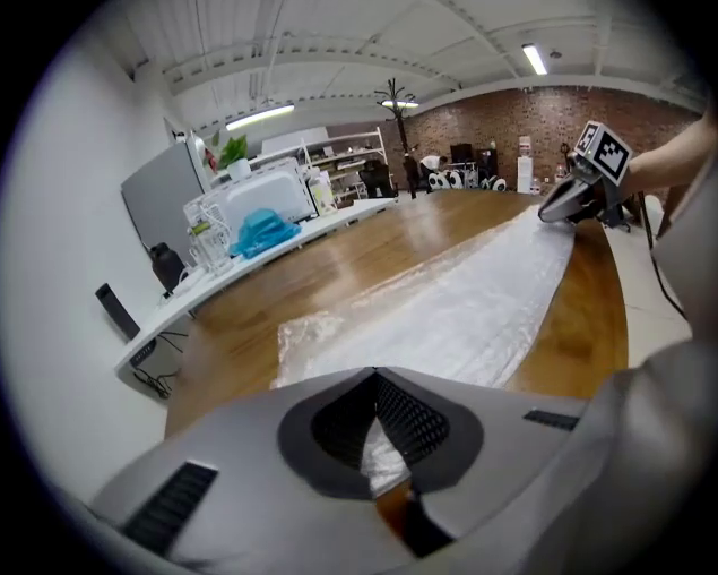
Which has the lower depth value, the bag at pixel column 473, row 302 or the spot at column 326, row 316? Pretty sure it's the bag at pixel column 473, row 302.
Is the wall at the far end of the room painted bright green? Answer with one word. No
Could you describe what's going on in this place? A sheet of clear plastic is spread over a wooden table, and a gripper with a black-and-white square marker is at its far end, next to someone's bare arm. A white counter along the left wall holds an appliance, a blue plastic bundle and other items. Behind it all is a large room with shelving, a brick wall and ceiling lights.
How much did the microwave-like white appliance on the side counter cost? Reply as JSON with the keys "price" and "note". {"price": null, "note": "The photo doesn't show what it cost, so I can't tell."}
